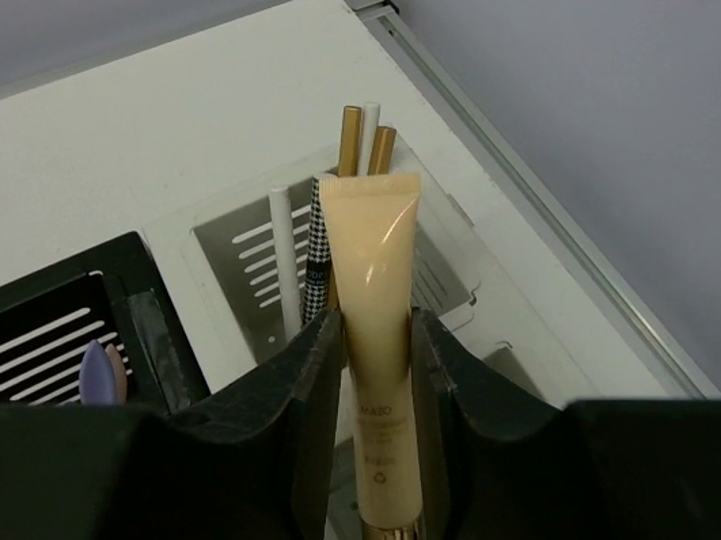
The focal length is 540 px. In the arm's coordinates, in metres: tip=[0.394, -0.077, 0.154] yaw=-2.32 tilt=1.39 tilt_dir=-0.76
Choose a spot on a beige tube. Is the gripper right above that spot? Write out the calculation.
Beige tube: at (371, 210)
Going straight down, the gripper lands at: (374, 320)
Error right in the image ≈ -0.001 m
Error up in the image ≈ 0.016 m
Image right, in the arm's axes = (cos(yaw), sin(yaw)) = (cos(-2.32), sin(-2.32)) = (-0.681, -0.732)
Image up, in the arm's axes = (-sin(yaw), cos(yaw)) = (0.732, -0.681)
Move = error right × image right + error up × image up = -0.001 × (-0.681, -0.732) + 0.016 × (0.732, -0.681) = (0.012, -0.010) m
Target = tip + move = (0.394, -0.077) + (0.012, -0.010) = (0.406, -0.087) m
Distance to move = √(0.012² + (-0.010)²) = 0.016 m
Lined up (within 0.02 m)? 0.016 < 0.02, so yes
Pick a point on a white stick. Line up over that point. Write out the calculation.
White stick: at (280, 200)
Going straight down, the gripper lands at: (374, 320)
Error right in the image ≈ -0.035 m
Error up in the image ≈ 0.058 m
Image right, in the arm's axes = (cos(yaw), sin(yaw)) = (cos(-2.32), sin(-2.32)) = (-0.681, -0.732)
Image up, in the arm's axes = (-sin(yaw), cos(yaw)) = (0.732, -0.681)
Move = error right × image right + error up × image up = -0.035 × (-0.681, -0.732) + 0.058 × (0.732, -0.681) = (0.066, -0.014) m
Target = tip + move = (0.394, -0.077) + (0.066, -0.014) = (0.460, -0.091) m
Distance to move = √(0.066² + (-0.014)²) = 0.067 m
Lined up before the move (within 0.02 m)? 0.067 ≥ 0.02, so no
